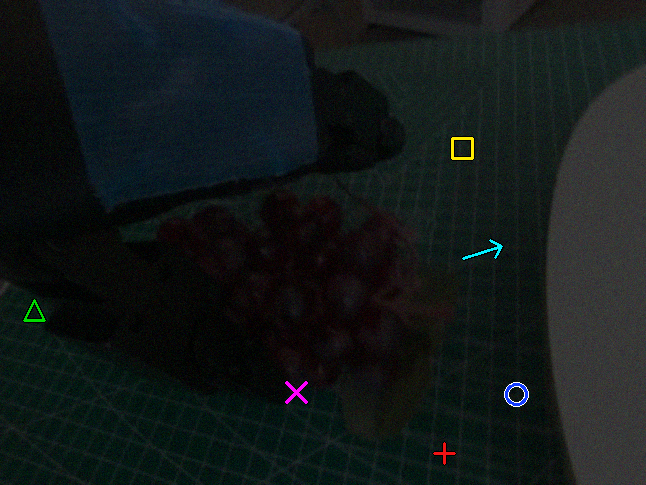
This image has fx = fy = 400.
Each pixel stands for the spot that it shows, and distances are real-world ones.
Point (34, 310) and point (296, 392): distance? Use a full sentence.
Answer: Going straight from point (34, 310) to point (296, 392) covers 170 millimetres.
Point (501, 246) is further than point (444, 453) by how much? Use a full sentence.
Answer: Point (501, 246) is more remote from the camera than point (444, 453) by 48 millimetres.
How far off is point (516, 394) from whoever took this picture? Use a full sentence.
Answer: Point (516, 394) sits 147 millimetres from the camera.
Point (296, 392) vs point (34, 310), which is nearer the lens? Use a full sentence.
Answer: Between point (296, 392) and point (34, 310), the one closer to the camera is point (296, 392).
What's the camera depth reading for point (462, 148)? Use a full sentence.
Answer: The image puts point (462, 148) at a depth of 235 millimetres.
